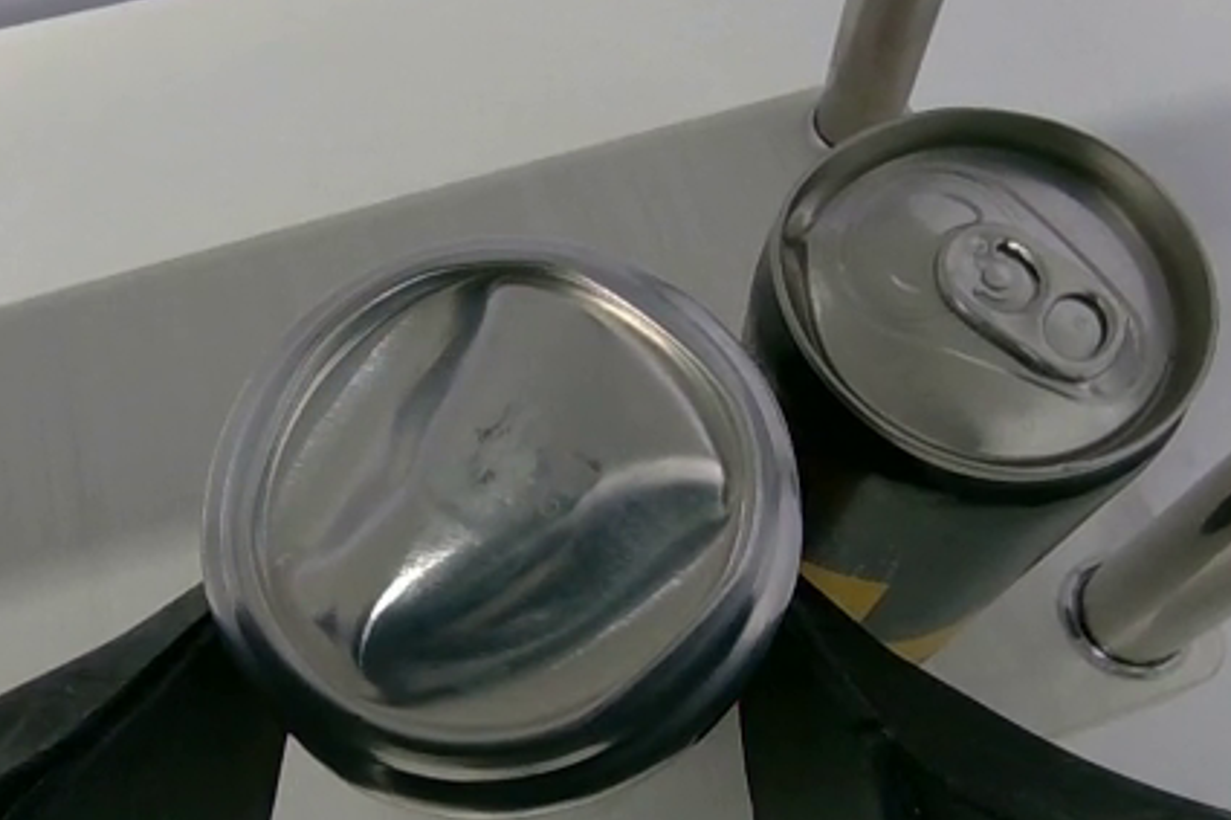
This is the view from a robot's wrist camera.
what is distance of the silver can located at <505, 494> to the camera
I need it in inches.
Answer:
I'd estimate 4.3in.
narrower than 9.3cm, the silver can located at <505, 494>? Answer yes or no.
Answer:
yes
